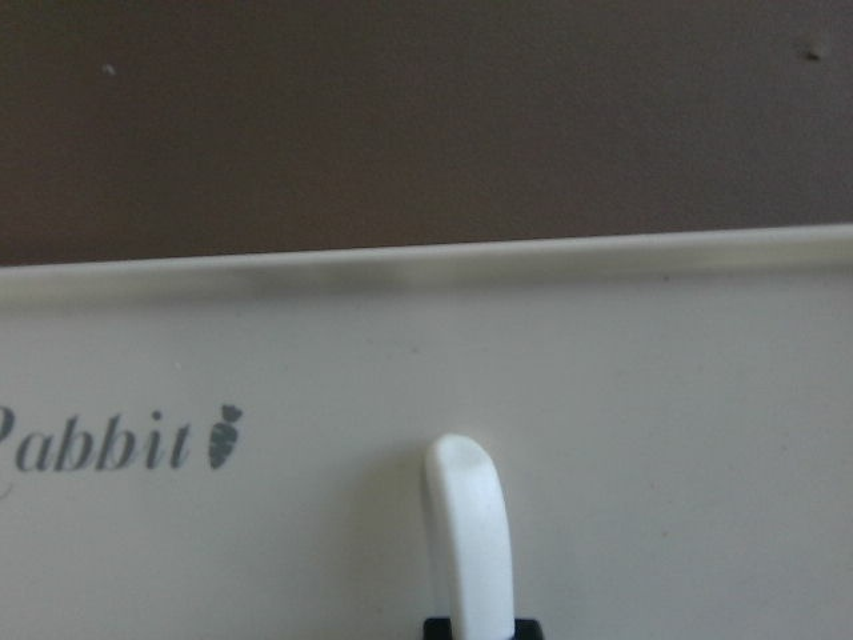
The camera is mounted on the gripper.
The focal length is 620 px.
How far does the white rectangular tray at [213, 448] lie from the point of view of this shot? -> It's 15.8 cm away.
